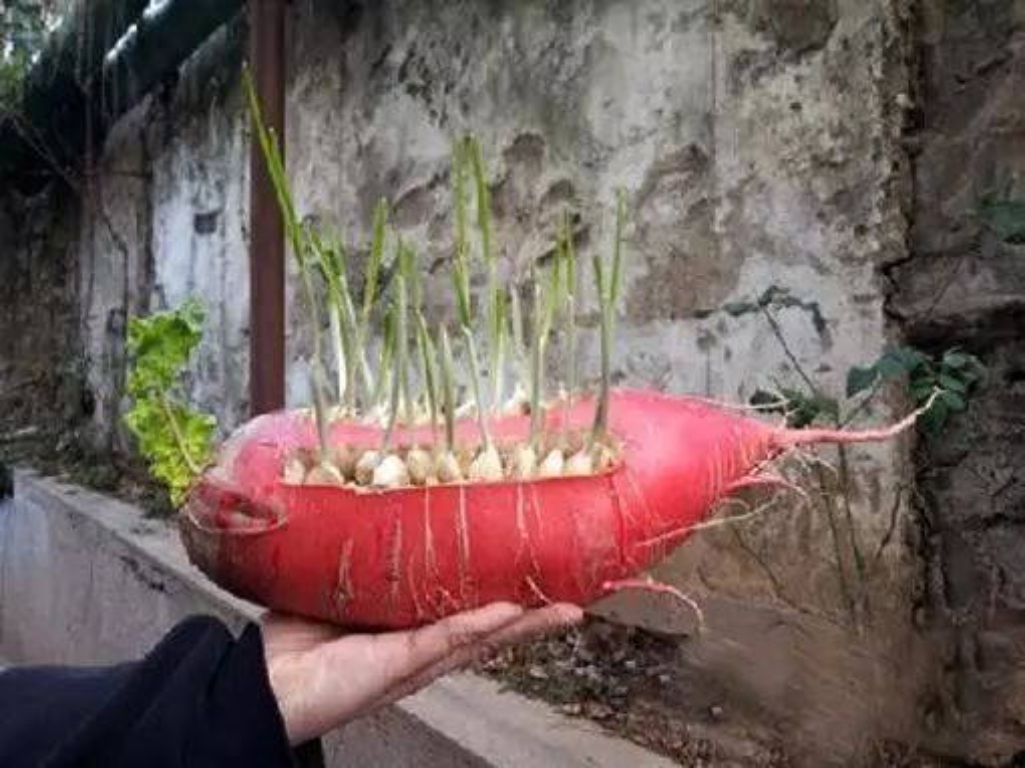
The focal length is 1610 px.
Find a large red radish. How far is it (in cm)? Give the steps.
Pixel: (469, 517)
Endpoints: (191, 553), (909, 421)
Size in the image = sqrt((909 - 191)^2 + (553 - 421)^2) = 730 px
Physical size ≈ 39.0 cm
Depth = focal length * physical size / size in the image = 1610 * 39.0 / 730 = 86.0 cm
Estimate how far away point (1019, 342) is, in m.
1.264
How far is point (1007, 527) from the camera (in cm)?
127.3
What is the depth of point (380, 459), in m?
0.874
